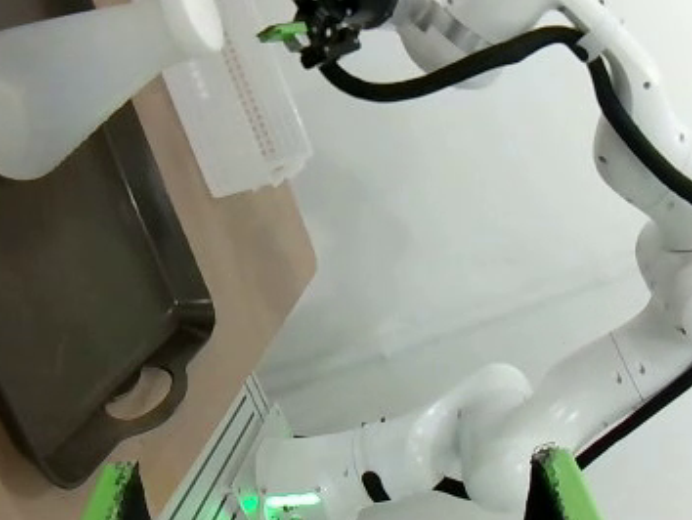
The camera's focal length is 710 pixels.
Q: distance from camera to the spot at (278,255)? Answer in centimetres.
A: 92.0 centimetres
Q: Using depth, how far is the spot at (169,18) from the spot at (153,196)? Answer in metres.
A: 0.249 metres
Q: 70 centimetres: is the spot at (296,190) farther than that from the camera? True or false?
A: True
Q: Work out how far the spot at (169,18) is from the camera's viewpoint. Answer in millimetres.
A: 373 millimetres
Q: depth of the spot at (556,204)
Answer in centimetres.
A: 161.1 centimetres
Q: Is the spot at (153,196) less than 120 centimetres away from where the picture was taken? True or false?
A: True
